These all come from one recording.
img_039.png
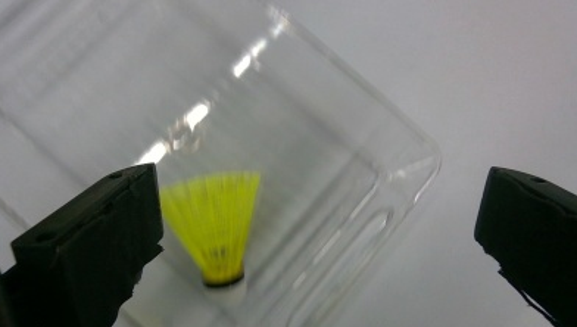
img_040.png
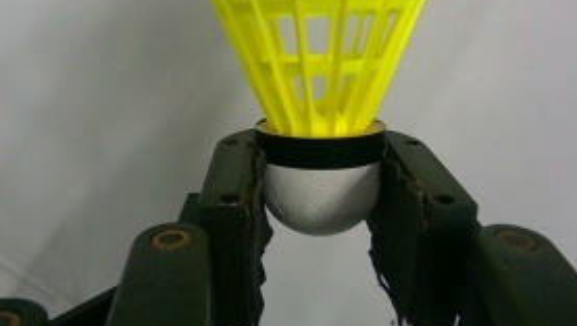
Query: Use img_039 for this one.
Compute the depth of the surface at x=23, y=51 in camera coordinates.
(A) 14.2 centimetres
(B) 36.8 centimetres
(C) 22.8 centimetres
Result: (C)
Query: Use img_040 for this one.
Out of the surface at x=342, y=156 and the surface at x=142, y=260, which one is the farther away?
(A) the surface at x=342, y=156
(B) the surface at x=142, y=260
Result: (A)
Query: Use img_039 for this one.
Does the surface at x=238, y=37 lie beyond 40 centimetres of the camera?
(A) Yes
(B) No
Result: (B)
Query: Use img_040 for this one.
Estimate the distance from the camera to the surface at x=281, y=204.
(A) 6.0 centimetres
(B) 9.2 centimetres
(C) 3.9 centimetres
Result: (B)
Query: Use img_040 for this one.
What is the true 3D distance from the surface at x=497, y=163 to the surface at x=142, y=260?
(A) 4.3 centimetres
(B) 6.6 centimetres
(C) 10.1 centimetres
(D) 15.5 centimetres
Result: (D)
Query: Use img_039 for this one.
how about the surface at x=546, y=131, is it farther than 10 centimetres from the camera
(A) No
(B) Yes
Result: (B)
